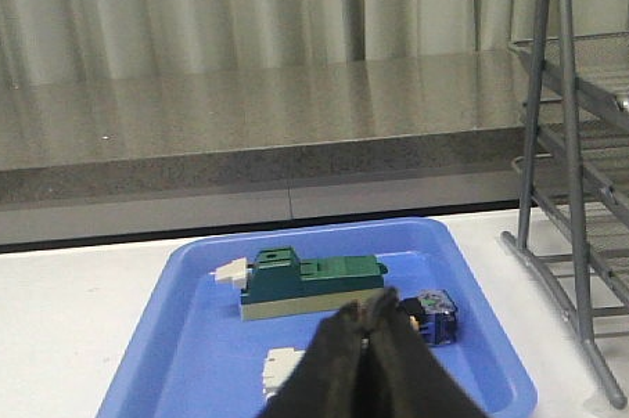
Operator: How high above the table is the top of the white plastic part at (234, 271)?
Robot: Approx. 4.3 cm.
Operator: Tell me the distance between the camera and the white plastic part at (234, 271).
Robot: Approx. 55.8 cm.
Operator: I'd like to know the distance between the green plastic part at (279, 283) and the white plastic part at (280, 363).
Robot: Approx. 12.3 cm.
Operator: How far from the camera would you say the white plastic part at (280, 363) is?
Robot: Approx. 43.5 cm.
